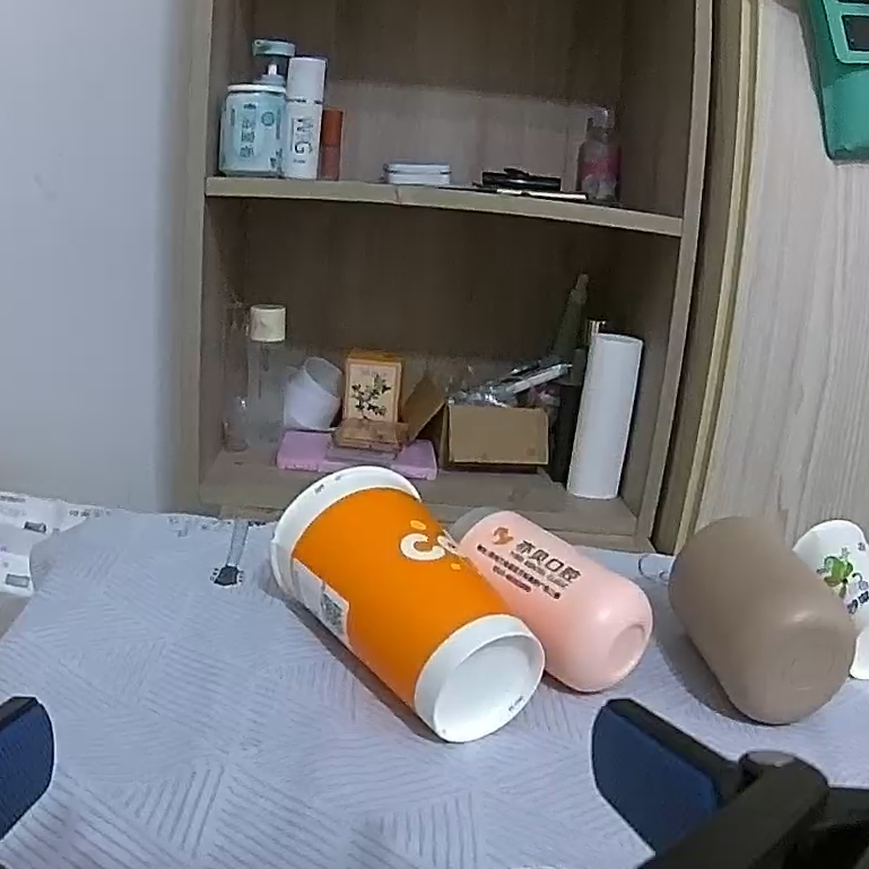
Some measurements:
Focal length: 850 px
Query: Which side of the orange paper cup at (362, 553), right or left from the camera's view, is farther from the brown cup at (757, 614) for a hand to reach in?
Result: left
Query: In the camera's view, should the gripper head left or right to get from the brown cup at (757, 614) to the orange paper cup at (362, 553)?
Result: left
